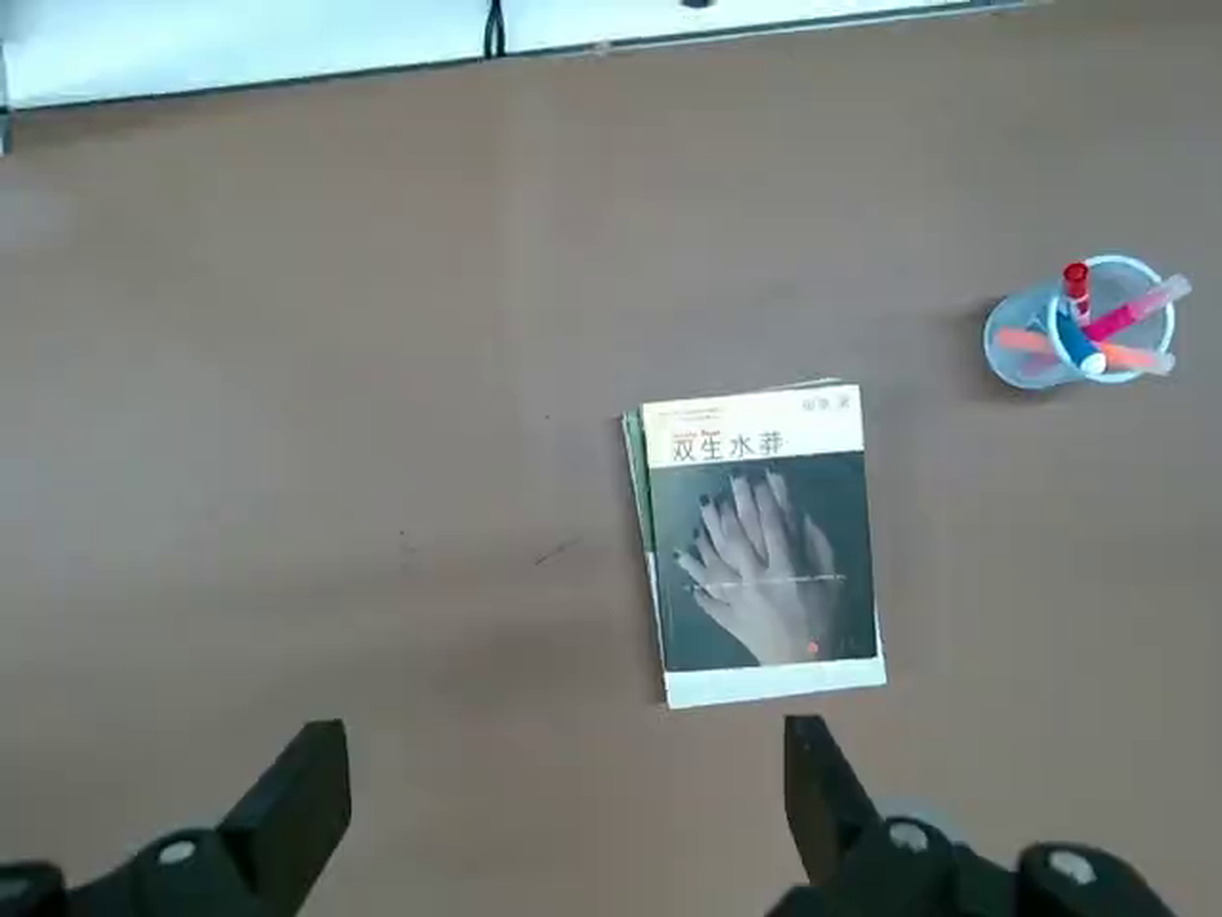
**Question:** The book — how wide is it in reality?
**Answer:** 17 cm

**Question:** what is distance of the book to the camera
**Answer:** 57 cm

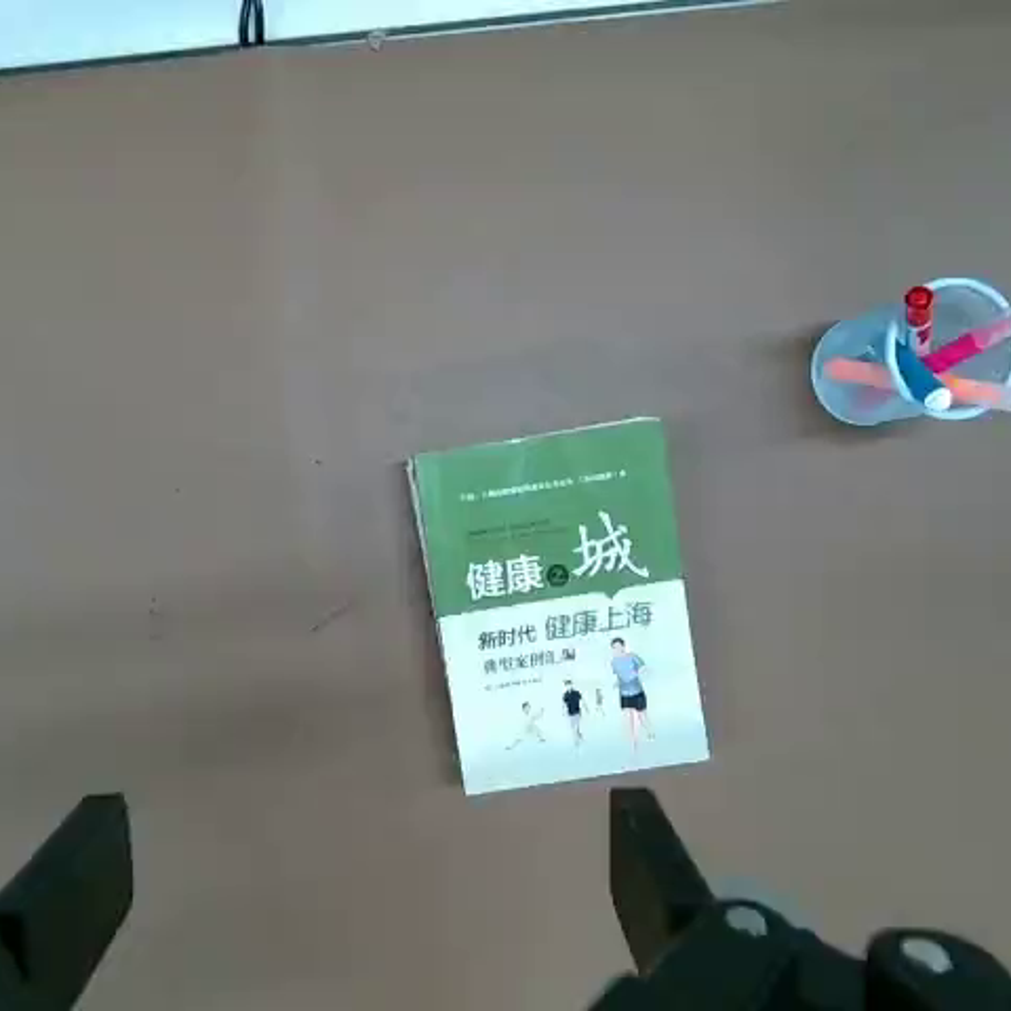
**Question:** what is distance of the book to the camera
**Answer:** 56 cm

